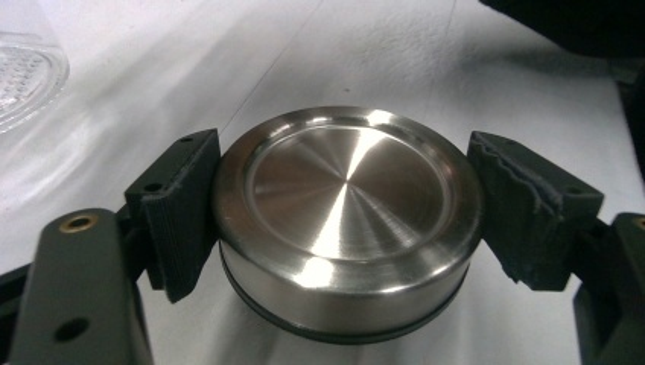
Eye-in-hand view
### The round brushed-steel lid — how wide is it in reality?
approx. 6.7cm

